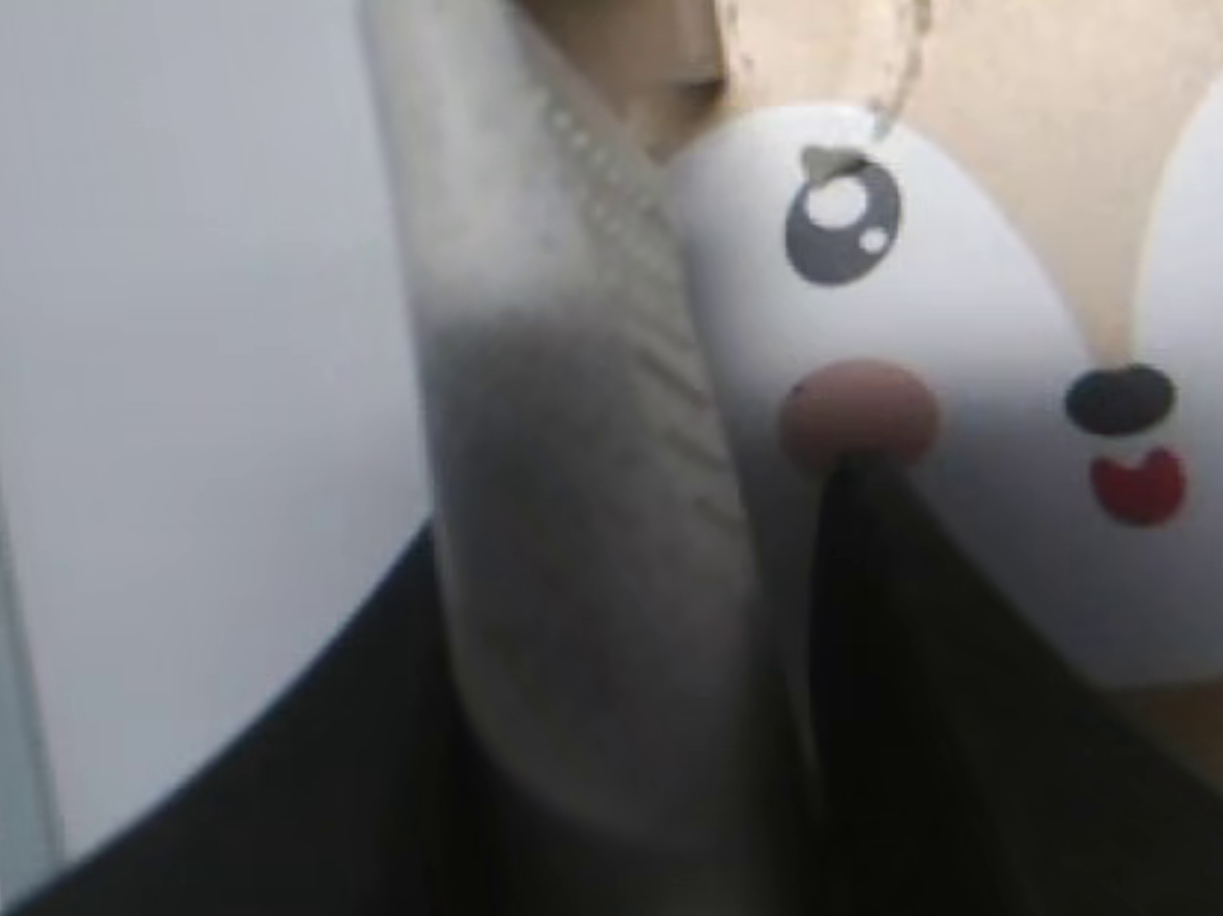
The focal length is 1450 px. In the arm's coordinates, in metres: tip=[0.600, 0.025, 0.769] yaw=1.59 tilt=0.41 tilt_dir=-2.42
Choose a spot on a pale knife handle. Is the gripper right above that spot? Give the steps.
Pale knife handle: pixel (589, 518)
Where the gripper would land: (682, 591)
Gap right in the image ≈ 0.004 m
Gap up in the image ≈ 0.017 m
Image right, in the arm's axes = (cos(yaw), sin(yaw)) = (cos(1.59), sin(1.59)) = (-0.019, 1.000)
Image up, in the arm's axes = (-sin(yaw), cos(yaw)) = (-1.000, -0.019)
Move = gap right × image right + gap up × image up = 0.004 × (-0.019, 1.000) + 0.017 × (-1.000, -0.019) = (-0.017, 0.004) m
New position = tip + move = (0.600, 0.025) + (-0.017, 0.004) = (0.583, 0.029) m
Length of the move = √((-0.017)² + 0.004²) = 0.017 m
Lined up (within 0.02 m)? 0.017 < 0.02, so yes
